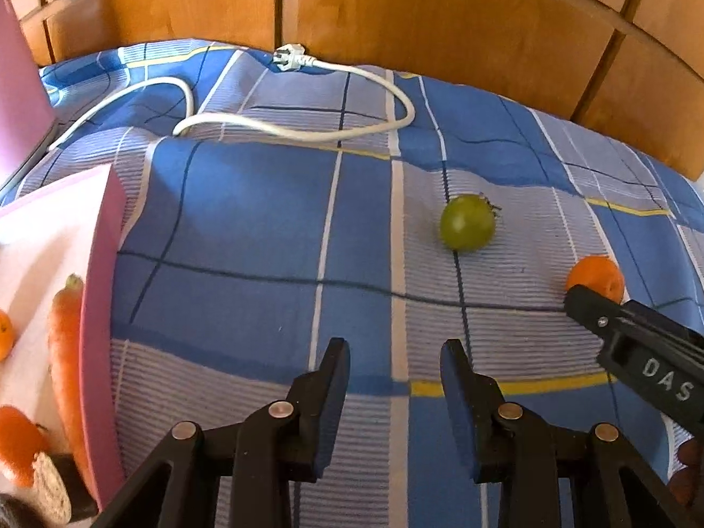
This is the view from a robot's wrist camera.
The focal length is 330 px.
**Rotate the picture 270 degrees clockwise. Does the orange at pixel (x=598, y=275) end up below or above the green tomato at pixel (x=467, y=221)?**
Above

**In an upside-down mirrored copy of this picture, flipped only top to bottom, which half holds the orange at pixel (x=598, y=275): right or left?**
Right

